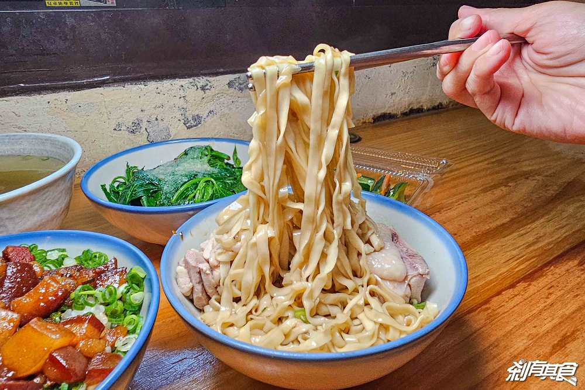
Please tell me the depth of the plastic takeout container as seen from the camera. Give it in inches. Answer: 20.0
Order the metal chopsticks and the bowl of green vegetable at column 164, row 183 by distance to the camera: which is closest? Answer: metal chopsticks
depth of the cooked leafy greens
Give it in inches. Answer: 17.4
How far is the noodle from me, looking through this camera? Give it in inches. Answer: 12.9
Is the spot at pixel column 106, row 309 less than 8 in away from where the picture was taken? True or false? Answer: False
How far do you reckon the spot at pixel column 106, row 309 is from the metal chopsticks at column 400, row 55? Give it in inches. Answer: 8.7
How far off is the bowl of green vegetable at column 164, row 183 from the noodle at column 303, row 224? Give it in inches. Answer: 6.3
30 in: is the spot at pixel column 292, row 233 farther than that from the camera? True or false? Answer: False
